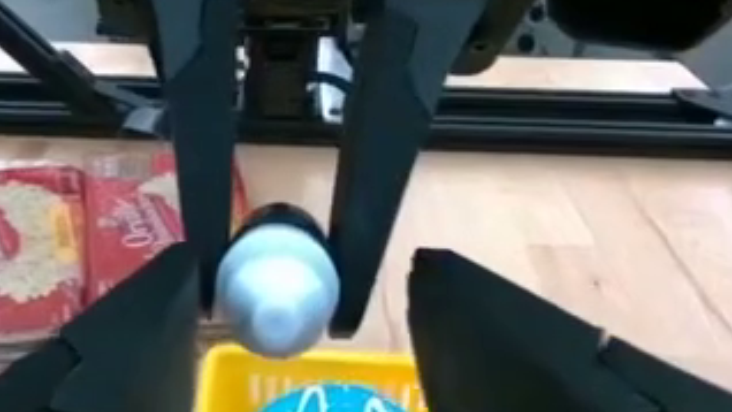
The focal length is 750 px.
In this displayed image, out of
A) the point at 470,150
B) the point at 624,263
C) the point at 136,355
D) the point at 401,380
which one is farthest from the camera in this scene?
the point at 470,150

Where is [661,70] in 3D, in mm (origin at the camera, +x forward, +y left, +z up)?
(720, -262, 125)

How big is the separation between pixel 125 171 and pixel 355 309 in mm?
385

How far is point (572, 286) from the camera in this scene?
455 millimetres

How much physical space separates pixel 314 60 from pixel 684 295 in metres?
0.277

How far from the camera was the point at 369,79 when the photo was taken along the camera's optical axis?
0.117 m

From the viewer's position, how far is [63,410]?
0.058 meters

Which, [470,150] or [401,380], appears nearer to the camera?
[401,380]

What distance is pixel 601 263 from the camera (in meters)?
0.477

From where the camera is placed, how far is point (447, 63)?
0.121 m

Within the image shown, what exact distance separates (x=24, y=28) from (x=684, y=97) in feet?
1.678

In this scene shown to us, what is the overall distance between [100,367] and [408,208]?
440 mm

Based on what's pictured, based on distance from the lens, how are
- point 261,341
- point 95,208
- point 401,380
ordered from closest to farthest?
1. point 261,341
2. point 401,380
3. point 95,208

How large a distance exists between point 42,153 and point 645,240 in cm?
40.7

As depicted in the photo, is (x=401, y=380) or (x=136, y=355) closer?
(x=136, y=355)

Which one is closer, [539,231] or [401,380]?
[401,380]

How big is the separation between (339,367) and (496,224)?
22.2cm

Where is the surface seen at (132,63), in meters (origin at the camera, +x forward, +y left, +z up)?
(0.631, 0.207, 0.126)

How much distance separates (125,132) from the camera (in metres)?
0.527

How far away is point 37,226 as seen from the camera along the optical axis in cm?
41.9

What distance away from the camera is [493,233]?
491 millimetres

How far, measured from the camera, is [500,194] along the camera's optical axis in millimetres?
527

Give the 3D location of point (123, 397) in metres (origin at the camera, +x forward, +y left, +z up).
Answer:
(0.061, 0.021, -0.016)
